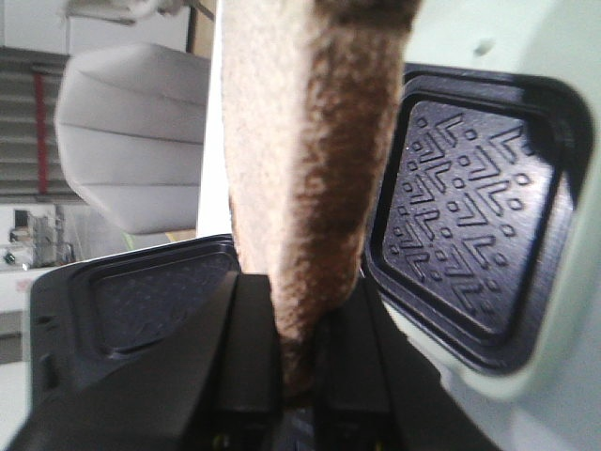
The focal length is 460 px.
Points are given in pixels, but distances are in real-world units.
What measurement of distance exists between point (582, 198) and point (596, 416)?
0.12 m

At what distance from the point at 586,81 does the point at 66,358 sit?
0.29 meters

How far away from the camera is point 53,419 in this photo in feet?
0.21

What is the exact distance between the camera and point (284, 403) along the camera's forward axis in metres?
0.10

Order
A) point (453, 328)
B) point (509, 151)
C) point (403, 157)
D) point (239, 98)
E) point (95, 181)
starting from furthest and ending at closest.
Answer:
point (95, 181) > point (403, 157) > point (453, 328) > point (509, 151) > point (239, 98)

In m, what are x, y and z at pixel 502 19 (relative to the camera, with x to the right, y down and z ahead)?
(0.091, -0.084, 0.210)

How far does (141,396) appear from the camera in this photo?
6.7 cm

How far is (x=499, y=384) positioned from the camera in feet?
0.69

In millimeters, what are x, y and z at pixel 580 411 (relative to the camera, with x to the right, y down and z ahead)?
(142, 105, 236)

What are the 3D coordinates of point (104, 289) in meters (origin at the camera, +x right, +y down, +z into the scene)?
(-0.137, 0.059, 0.323)

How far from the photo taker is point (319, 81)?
0.07 m

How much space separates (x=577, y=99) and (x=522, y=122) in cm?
2.5

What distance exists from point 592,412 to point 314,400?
21.6cm

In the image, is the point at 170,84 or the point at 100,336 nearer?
the point at 100,336

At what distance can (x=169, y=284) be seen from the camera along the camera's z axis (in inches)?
13.13

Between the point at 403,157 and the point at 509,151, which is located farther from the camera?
the point at 403,157

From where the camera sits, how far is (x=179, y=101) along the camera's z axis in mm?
1212

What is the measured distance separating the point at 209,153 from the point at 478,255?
0.53 meters

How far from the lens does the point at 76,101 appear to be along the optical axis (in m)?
1.16

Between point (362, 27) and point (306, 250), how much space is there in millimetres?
40

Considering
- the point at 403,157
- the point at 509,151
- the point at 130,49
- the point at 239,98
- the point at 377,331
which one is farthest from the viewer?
the point at 130,49

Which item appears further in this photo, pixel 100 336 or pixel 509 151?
pixel 100 336

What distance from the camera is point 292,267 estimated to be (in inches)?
3.46
